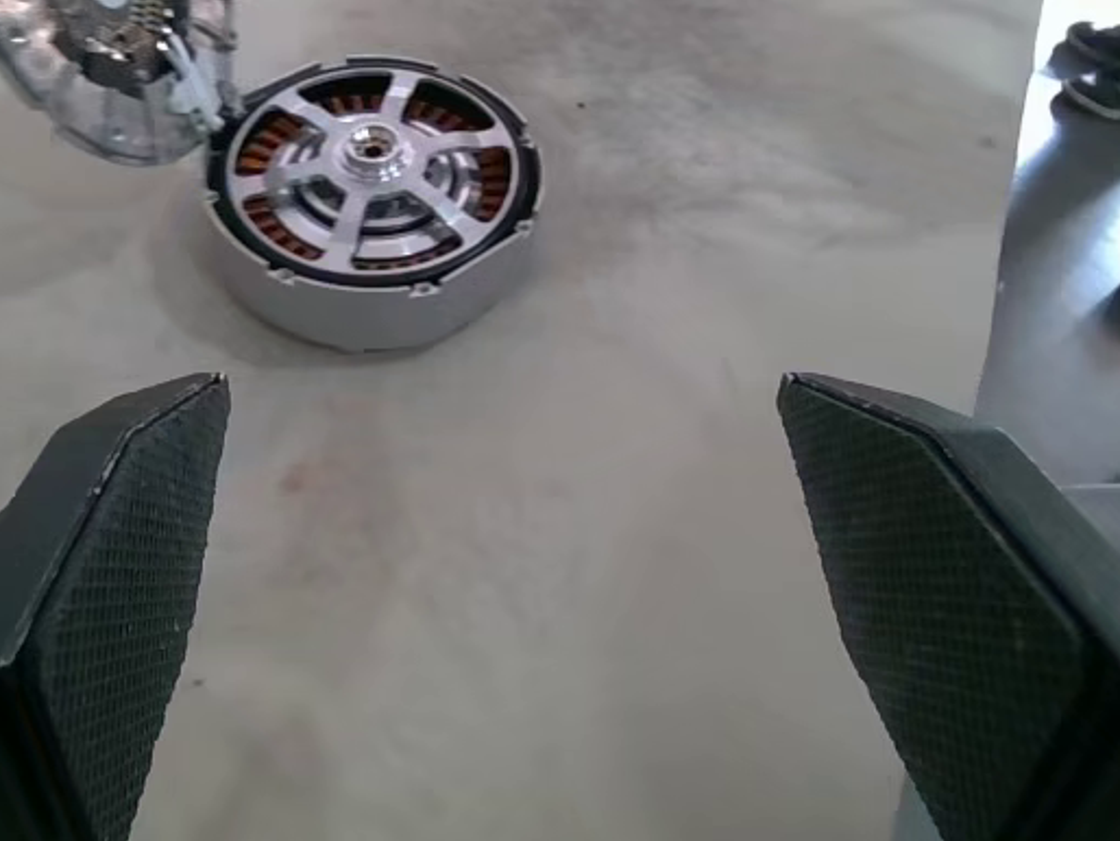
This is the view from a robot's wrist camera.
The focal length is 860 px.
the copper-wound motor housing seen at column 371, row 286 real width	8.8 cm.
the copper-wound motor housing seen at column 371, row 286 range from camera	21.3 cm.
